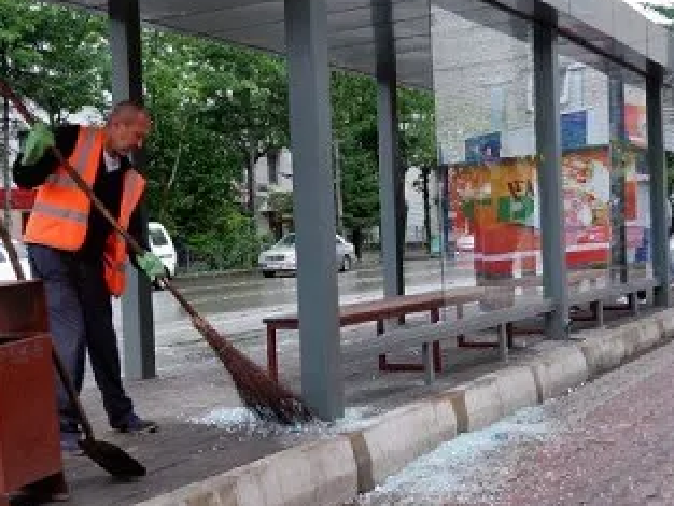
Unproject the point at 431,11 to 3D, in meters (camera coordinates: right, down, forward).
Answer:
(0.79, -2.02, 9.32)

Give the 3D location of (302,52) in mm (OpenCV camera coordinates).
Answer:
(-200, -1155, 6391)

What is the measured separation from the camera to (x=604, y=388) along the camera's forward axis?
30.6 ft

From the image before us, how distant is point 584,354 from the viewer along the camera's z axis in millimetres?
9842

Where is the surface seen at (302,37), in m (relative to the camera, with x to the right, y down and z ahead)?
(-0.20, -1.24, 6.38)

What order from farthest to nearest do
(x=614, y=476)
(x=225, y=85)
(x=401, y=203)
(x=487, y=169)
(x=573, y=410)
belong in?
(x=225, y=85)
(x=401, y=203)
(x=487, y=169)
(x=573, y=410)
(x=614, y=476)

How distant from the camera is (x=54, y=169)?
5.63m

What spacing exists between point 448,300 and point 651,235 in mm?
6140

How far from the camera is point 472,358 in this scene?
9520 mm

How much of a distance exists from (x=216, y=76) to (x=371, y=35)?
2605 centimetres

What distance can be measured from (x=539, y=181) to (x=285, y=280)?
21931mm

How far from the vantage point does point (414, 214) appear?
49468 mm

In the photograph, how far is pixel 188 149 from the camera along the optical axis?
37.7 m

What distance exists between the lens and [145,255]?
582 cm

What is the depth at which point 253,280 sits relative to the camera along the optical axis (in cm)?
3292

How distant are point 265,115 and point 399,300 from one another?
3032 centimetres

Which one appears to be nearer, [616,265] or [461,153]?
[461,153]

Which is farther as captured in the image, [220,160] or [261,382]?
[220,160]

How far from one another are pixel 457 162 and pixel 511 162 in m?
0.83

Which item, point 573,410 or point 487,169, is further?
point 487,169

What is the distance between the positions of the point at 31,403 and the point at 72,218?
1454 mm

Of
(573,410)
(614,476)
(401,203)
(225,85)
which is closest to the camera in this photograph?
(614,476)

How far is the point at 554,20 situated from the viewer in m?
10.2
